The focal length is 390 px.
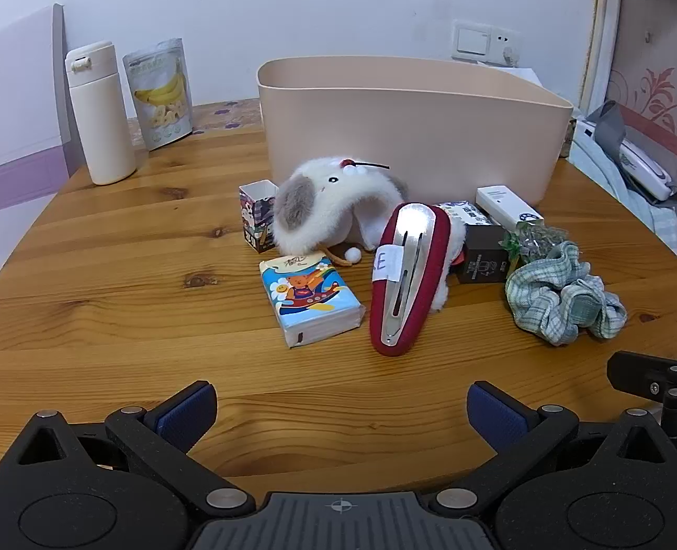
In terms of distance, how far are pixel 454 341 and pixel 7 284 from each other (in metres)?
0.395

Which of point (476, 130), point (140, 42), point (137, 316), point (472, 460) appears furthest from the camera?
point (140, 42)

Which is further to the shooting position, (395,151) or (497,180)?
(497,180)

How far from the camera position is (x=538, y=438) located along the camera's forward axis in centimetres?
7.5

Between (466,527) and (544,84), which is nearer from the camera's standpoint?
(466,527)

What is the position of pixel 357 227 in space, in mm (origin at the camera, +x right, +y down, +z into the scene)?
(13, -35, 281)

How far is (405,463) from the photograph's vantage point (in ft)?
0.564

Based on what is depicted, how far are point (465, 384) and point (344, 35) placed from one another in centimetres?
69.8

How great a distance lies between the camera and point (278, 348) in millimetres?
229

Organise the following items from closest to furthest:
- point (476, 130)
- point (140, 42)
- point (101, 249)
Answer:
point (476, 130)
point (101, 249)
point (140, 42)

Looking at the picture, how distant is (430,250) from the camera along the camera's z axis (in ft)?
0.788

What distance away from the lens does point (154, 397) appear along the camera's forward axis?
0.198 m

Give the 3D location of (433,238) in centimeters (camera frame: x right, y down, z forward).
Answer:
(6.0, -2.3, 24.2)

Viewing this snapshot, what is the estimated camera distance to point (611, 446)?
6.4 cm

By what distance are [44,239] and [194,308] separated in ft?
0.786

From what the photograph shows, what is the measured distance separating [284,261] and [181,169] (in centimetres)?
27.1

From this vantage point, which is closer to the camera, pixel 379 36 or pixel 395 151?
pixel 395 151

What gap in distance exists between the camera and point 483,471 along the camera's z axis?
66mm

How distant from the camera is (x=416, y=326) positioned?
0.725 feet

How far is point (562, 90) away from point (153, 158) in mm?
920

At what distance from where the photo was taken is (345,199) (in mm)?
249

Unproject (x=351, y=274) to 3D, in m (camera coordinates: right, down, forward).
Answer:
(0.009, -0.001, 0.286)

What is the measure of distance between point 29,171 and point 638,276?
0.960m
